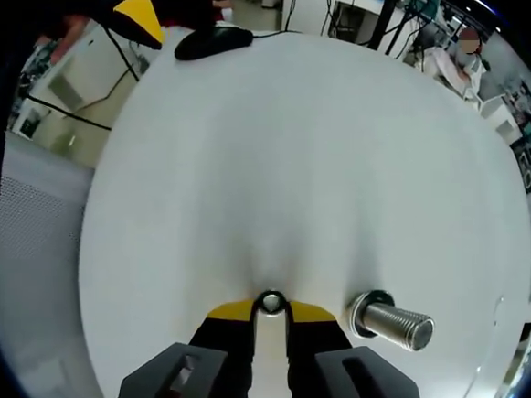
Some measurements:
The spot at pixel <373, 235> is 0.0 inches above the tabletop.
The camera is 5.2 inches above the tabletop.
